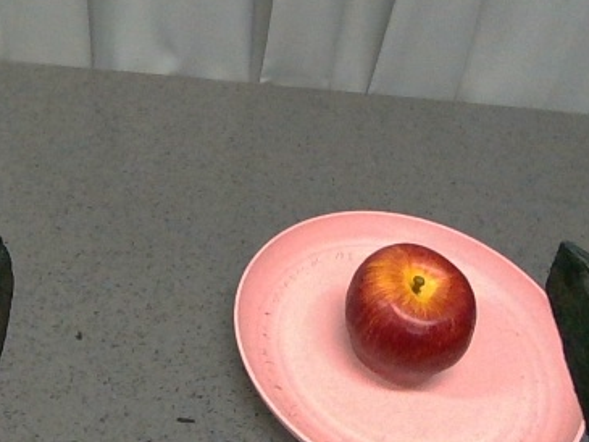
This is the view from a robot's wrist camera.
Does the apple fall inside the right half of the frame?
yes
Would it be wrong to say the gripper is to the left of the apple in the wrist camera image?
no
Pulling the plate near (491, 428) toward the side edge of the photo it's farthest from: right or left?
left
